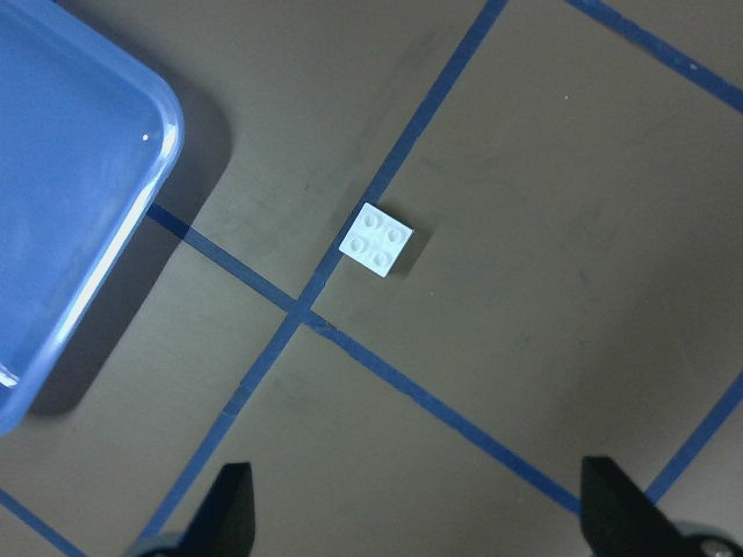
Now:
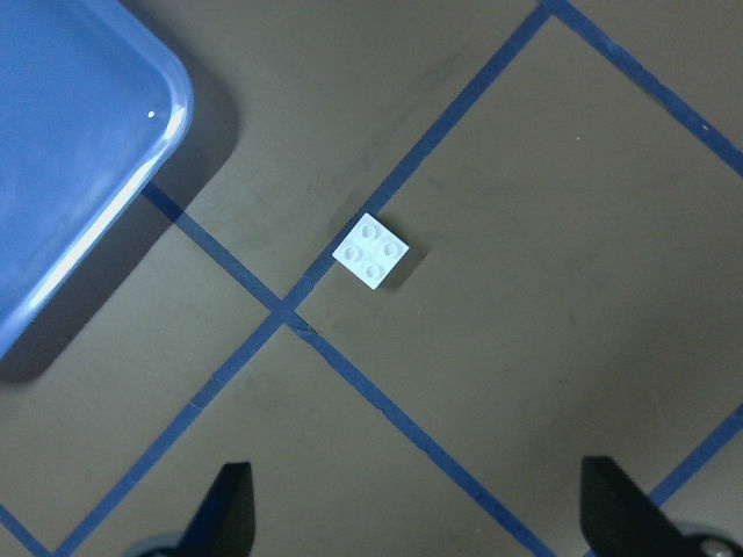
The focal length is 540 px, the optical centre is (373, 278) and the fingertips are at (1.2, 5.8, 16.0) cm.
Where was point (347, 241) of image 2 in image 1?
[352, 233]
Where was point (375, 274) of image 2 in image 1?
[383, 262]
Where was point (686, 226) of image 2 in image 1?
[688, 170]
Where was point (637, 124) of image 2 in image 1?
[625, 74]
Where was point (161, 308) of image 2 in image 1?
[182, 324]
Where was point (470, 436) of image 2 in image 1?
[500, 409]
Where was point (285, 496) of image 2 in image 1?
[326, 490]
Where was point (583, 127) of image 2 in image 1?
[570, 84]
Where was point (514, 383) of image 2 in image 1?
[536, 350]
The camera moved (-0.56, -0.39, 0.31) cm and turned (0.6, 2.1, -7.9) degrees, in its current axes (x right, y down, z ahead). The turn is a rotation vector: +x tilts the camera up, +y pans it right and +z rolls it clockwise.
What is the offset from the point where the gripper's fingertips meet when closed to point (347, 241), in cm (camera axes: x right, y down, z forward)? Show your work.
In image 1: (352, 233)
Lens distortion: small
Without the rotation = (352, 233) rotated by (-0.6, -2.1, 7.9) degrees = (338, 235)
Shift in x = 338 − 347 = -9 px, too small to triangulate
Estimated depth ≈ 30.5 cm
Right of the camera = (x − centre x) × depth ÷ focal length = (347 − 373) × 30.5 ÷ 540 = -1.5 cm
Down from the camera = (y − centre y) × depth ÷ focal length = (241 − 278) × 30.5 ÷ 540 = -2.1 cm
From the fingertips = (right, down, depth) − fingertips = (-1.5, -2.1, 30.5) − (1.2, 5.8, 16.0) = (-2.7, -7.9, 14.5) cm
Between the fingers? no
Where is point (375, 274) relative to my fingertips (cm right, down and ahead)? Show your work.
In image 1: (383, 262)
Lens distortion: small
Without the rotation = (383, 262) rotated by (-0.6, -2.1, 7.9) degrees = (365, 268)
Shift in x = 365 − 375 = -10 px
Pixels from centre = 365 − 373 = -8 px
Depth = (focal length × move right − pixels from centre × move ahead) ÷ shift = (540 × (-0.56) − (-8) × 0.31) ÷ (-10) = (-302.4 − (-2.48)) ÷ (-10) = -299.92 ÷ (-10) = 30.0 cm
Right of the camera = (x − centre x) × depth ÷ focal length = (375 − 373) × 30.0 ÷ 540 = 0.1 cm
Down from the camera = (y − centre y) × depth ÷ focal length = (274 − 278) × 30.0 ÷ 540 = -0.2 cm
From the fingertips = (right, down, depth) − fingertips = (0.1, -0.2, 30.0) − (1.2, 5.8, 16.0) = (-1.1, -6.0, 14.0) cm
Between the fingers? no
